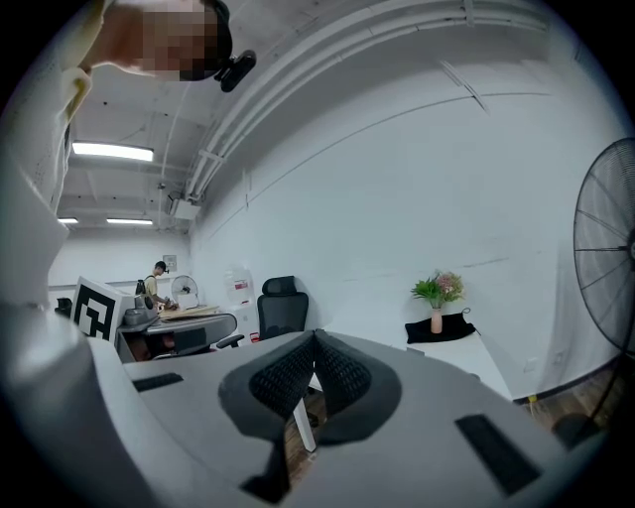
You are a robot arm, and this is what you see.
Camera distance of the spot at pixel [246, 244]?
Roughly 1.82 metres
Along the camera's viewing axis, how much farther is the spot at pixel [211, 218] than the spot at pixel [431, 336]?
Roughly 2.19 metres
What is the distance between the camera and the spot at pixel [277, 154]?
Roughly 1.49 metres
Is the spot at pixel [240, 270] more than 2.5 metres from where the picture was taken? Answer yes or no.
No
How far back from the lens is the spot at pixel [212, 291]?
Roughly 2.72 metres
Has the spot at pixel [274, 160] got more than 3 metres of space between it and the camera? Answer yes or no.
No
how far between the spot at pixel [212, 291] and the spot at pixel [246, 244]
Roughly 1.77 metres
